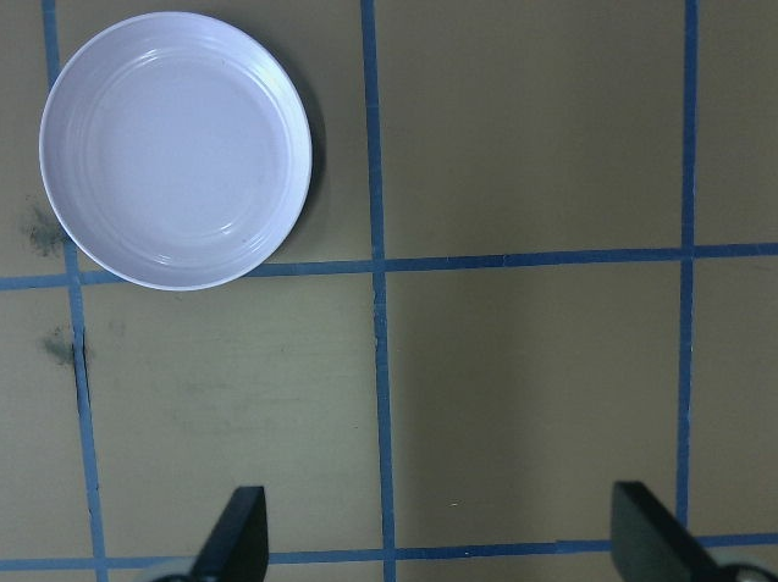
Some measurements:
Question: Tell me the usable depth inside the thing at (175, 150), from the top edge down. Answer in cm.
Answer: 2.1

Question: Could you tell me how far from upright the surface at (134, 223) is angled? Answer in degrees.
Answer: 80

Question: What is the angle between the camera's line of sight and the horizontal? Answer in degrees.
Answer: 84

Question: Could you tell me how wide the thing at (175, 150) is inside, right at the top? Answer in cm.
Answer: 18.8

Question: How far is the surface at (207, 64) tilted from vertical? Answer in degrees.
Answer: 78

